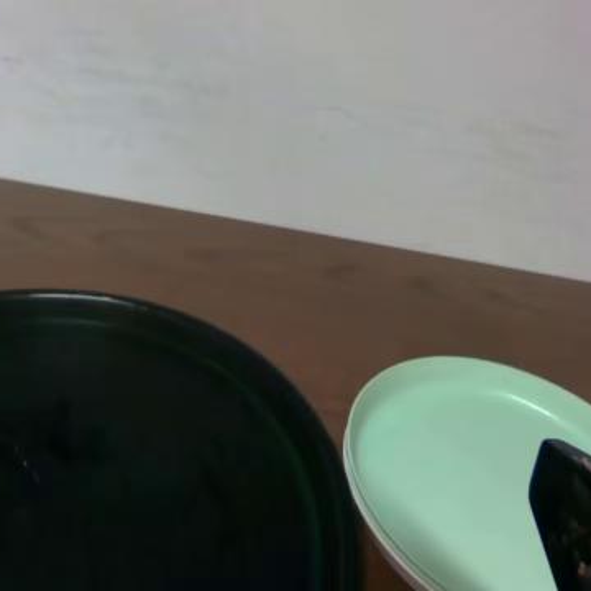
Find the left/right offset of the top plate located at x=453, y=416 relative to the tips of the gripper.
124 mm to the right, roughly.

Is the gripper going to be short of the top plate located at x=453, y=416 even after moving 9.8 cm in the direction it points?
yes

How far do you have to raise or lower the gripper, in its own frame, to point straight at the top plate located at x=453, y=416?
It's 142 mm down in the gripper's frame.

